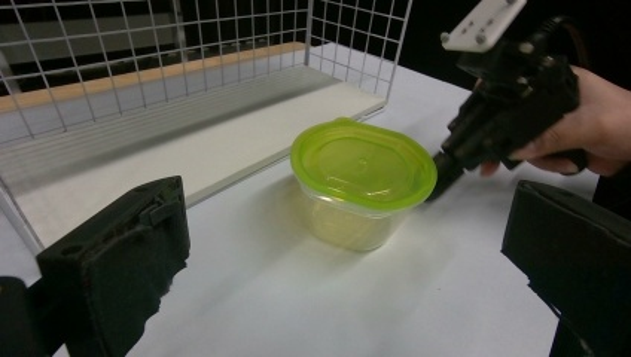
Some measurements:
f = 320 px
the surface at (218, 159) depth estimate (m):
0.29
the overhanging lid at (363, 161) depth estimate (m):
0.25
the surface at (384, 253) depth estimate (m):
0.25
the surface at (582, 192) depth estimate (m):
0.34
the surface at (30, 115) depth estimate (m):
0.34
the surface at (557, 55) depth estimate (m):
0.22
